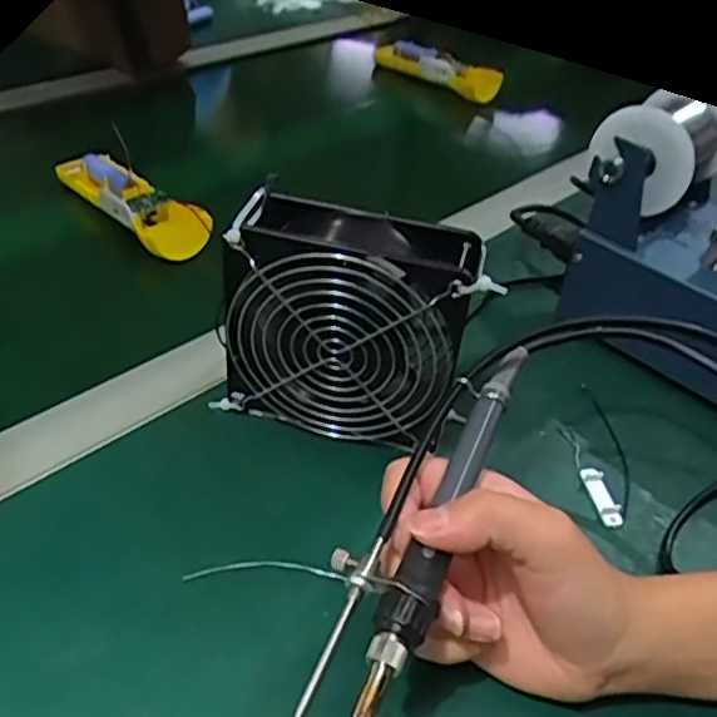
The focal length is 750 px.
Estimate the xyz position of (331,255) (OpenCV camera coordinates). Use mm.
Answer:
(-13, -48, 348)

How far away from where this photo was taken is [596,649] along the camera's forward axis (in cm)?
28.3

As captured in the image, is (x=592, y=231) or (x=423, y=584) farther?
(x=592, y=231)

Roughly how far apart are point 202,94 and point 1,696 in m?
1.251

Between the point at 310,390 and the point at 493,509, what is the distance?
150mm

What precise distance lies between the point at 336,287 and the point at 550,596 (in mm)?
166

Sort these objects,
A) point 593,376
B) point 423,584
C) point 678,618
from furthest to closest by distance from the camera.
1. point 593,376
2. point 678,618
3. point 423,584

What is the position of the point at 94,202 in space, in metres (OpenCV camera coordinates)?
(-0.198, -0.117, 0.562)

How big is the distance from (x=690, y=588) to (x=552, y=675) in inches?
2.60

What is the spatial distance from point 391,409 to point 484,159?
0.793 m

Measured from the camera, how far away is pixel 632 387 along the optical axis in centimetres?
46.2

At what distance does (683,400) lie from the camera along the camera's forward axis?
0.455 meters

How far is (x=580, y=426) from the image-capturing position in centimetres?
43.5

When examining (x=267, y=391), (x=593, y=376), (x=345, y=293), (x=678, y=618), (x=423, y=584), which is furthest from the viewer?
(x=593, y=376)

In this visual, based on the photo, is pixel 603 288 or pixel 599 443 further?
pixel 603 288

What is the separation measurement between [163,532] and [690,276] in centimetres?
32.0

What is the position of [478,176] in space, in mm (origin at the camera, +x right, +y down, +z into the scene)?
(178, -270, 1111)

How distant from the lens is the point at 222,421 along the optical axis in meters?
0.420

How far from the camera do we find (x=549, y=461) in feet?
1.371

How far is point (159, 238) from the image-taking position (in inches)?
20.95

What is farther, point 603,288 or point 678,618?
point 603,288

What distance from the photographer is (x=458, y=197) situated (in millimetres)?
1159

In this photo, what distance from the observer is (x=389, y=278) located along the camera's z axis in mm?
345
